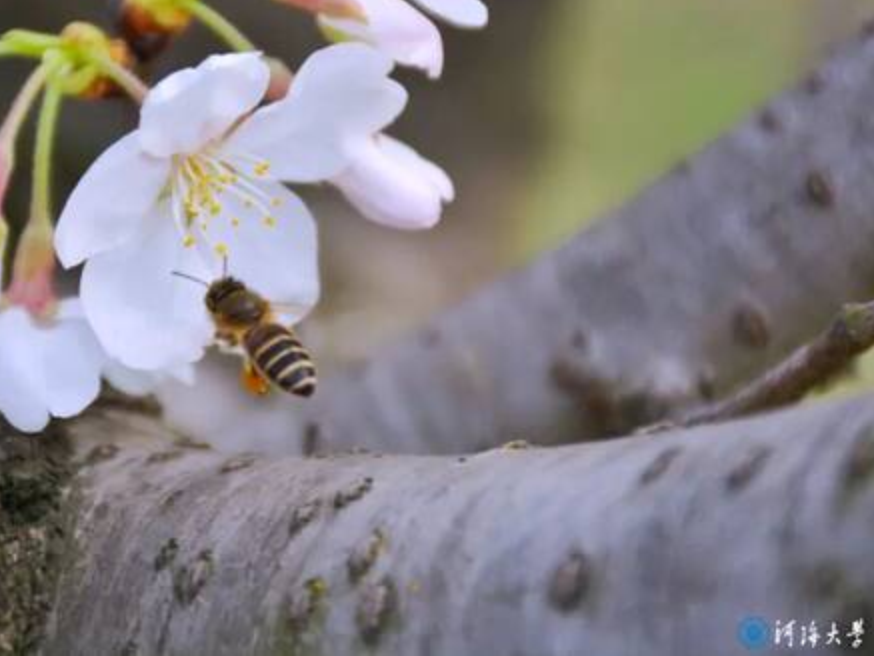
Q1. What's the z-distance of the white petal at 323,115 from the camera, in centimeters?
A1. 18.9

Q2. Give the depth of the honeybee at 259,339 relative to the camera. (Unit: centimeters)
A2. 20.5

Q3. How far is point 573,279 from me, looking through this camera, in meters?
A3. 0.250

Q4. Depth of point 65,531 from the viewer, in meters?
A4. 0.191

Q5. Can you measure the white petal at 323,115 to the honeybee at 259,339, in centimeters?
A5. 2.4

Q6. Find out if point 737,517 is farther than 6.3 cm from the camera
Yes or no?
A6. Yes.

